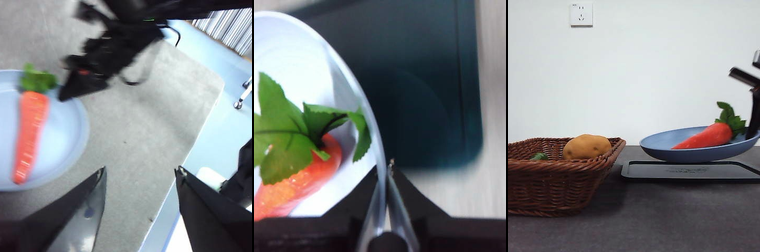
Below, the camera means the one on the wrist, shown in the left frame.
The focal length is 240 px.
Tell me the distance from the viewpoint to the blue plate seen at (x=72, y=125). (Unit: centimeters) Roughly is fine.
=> Roughly 46 cm from the viewpoint.
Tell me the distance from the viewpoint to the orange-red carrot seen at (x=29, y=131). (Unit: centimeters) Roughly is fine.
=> Roughly 41 cm from the viewpoint.
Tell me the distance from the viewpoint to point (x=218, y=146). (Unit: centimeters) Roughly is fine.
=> Roughly 188 cm from the viewpoint.
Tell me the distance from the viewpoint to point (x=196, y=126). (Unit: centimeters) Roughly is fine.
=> Roughly 62 cm from the viewpoint.
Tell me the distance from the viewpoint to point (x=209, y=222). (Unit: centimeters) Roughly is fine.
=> Roughly 8 cm from the viewpoint.
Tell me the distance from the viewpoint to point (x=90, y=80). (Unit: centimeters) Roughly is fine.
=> Roughly 38 cm from the viewpoint.
